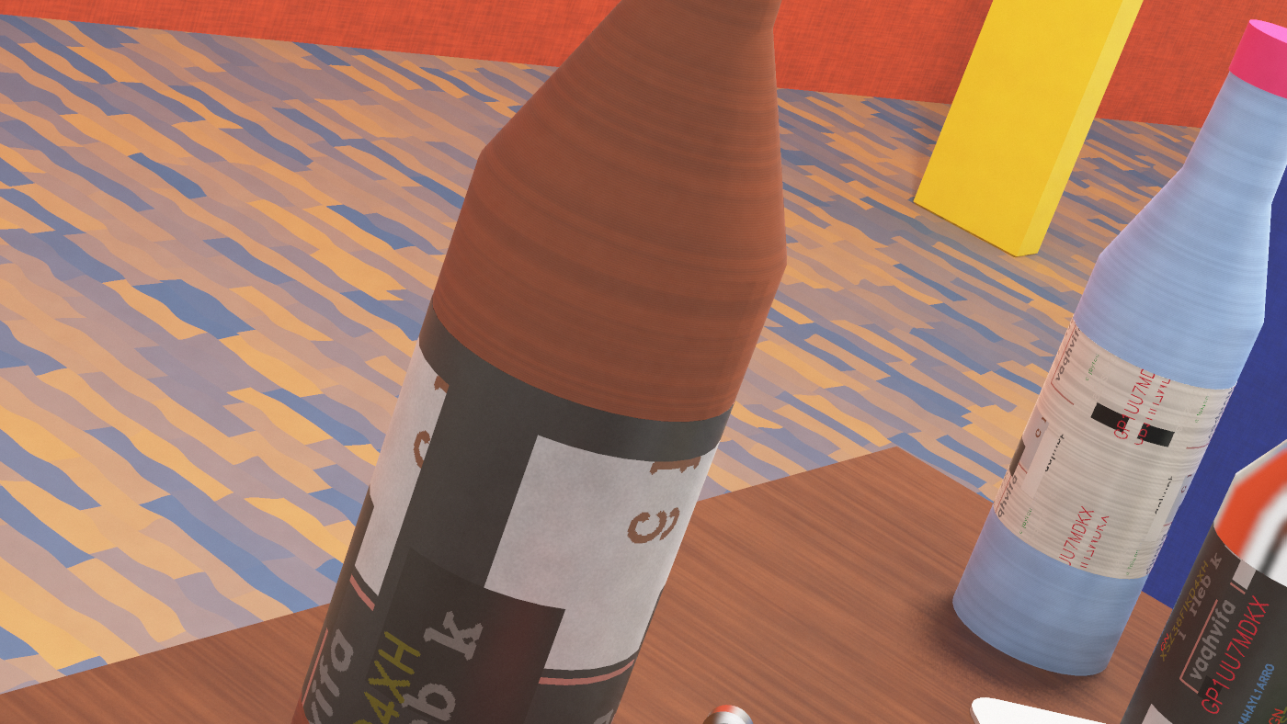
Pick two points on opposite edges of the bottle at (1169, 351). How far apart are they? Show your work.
Physical size ≈ 5.9 cm
Edge pixels: (1075, 309), (1236, 381)
Apparent size = √((1236 − 1075)² + (381 − 309)²) = 176 px
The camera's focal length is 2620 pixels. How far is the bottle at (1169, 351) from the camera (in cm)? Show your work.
Depth = focal length × physical size / apparent size = 2620 × 5.9 / 176 = 87.8 cm
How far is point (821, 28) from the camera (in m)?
4.49
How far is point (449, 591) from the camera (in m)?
0.61
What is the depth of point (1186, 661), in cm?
81.4
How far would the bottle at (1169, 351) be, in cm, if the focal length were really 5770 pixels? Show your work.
Depth = focal length × physical size / apparent size = 5770 × 5.9 / 176 = 193.4 cm
